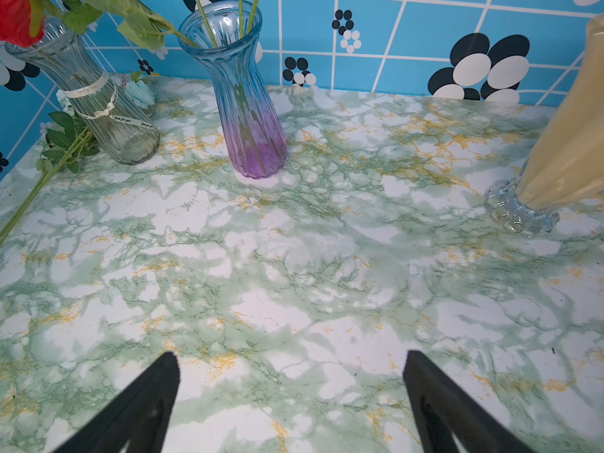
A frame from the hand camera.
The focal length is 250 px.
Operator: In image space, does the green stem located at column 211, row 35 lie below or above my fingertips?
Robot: above
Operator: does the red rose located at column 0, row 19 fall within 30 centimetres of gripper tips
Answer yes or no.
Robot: no
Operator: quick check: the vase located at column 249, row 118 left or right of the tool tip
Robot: left
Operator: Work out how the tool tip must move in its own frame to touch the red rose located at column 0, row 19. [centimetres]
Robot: left 26.3 centimetres / up 13.8 centimetres / forward 21.8 centimetres
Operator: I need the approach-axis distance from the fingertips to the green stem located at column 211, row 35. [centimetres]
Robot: around 31.4 centimetres
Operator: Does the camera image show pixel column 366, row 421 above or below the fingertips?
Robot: below
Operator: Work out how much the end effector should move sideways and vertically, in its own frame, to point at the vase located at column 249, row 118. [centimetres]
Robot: left 5.4 centimetres / up 4.9 centimetres
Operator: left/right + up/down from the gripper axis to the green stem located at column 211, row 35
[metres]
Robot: left 0.095 metres / up 0.141 metres
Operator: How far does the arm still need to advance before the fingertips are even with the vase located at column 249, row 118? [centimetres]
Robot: around 32.4 centimetres
